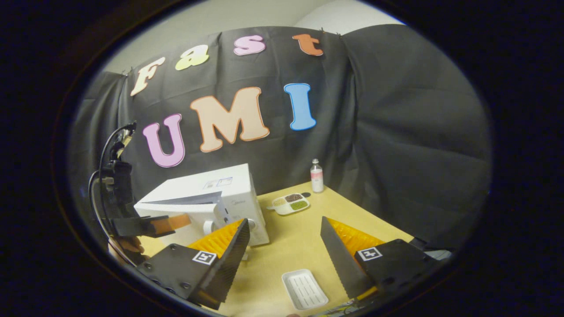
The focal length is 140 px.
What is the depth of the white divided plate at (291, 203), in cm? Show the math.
Actual size ≈ 17.5 cm
Edge pixels: (272, 209), (307, 199)
Apparent size = √((307 - 272)² + (209 - 199)²) = 36 px
Depth = focal length × actual size / apparent size = 140 × 17.5 / 36 = 68.1 cm
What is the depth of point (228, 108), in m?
0.611
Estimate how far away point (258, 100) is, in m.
0.640
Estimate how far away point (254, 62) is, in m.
0.571
